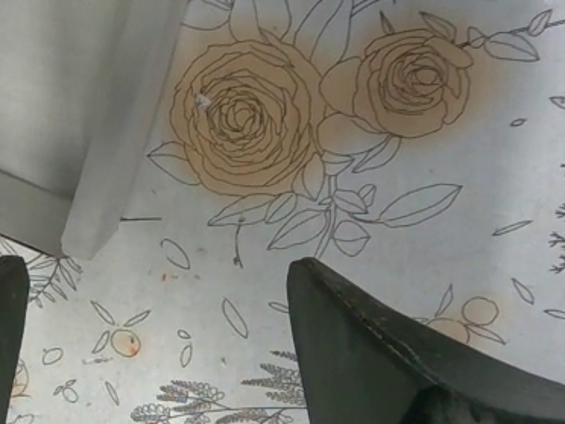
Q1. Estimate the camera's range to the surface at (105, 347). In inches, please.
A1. 7.7in.

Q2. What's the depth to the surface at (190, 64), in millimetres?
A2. 169mm.

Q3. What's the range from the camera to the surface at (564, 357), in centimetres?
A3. 18.3cm.

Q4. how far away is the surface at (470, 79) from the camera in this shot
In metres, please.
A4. 0.164m.

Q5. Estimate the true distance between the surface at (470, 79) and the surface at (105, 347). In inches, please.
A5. 4.9in.

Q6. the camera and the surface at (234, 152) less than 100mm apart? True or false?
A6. False.

